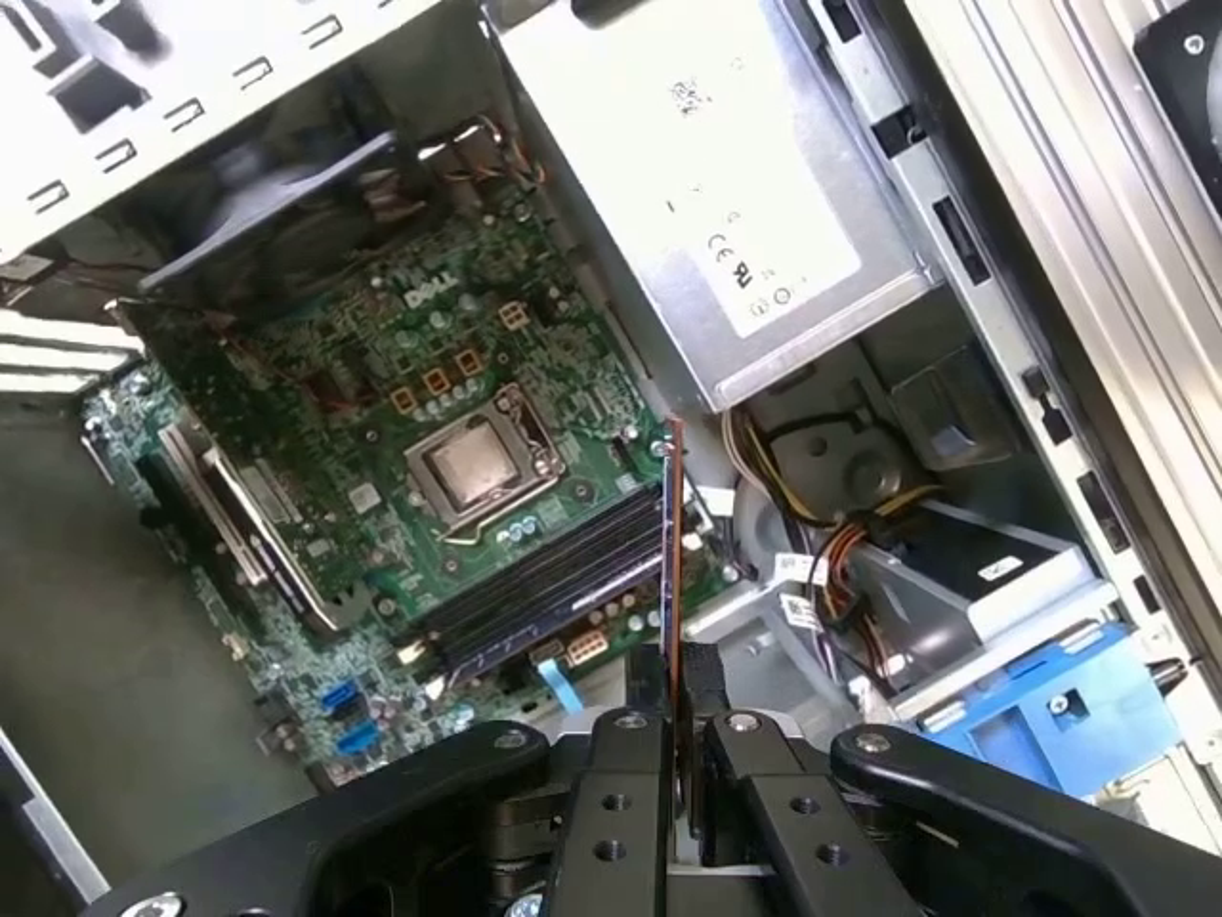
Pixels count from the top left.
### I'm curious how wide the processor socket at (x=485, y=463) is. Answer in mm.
67

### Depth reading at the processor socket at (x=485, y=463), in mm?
368

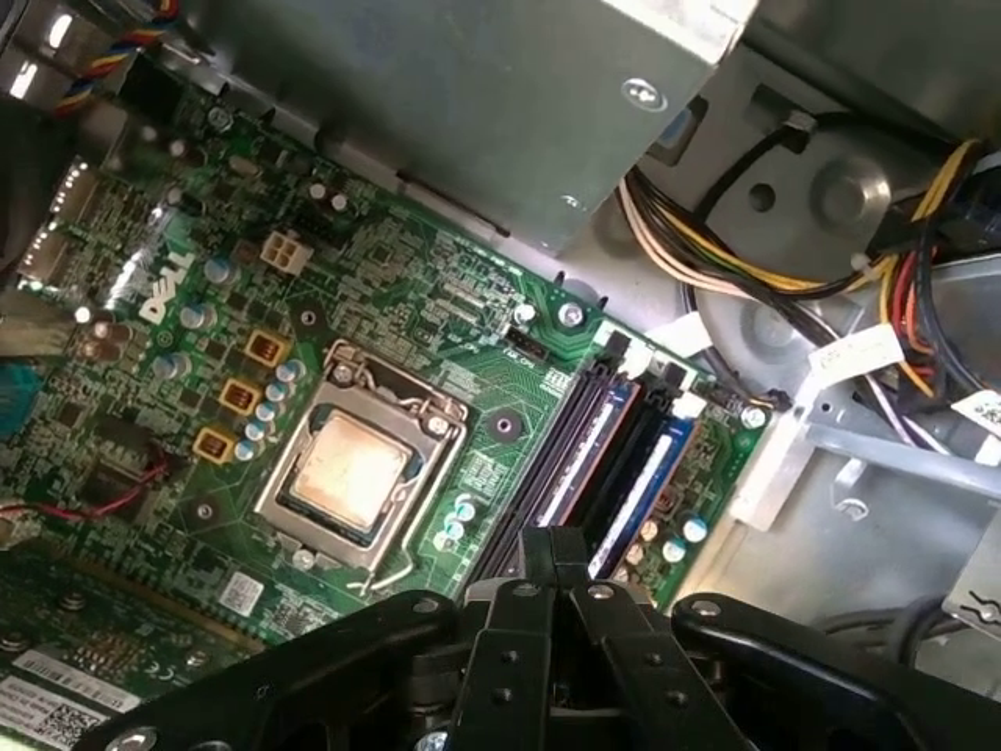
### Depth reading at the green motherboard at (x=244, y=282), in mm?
205

